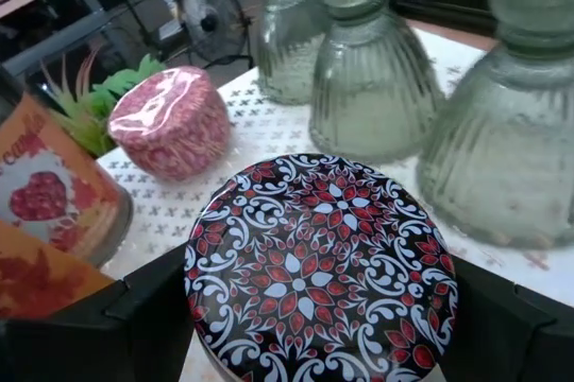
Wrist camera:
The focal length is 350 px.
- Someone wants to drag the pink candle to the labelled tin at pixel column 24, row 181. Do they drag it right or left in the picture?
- Left.
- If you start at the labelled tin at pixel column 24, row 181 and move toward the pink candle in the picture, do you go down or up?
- Up.
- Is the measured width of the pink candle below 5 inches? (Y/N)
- Y.
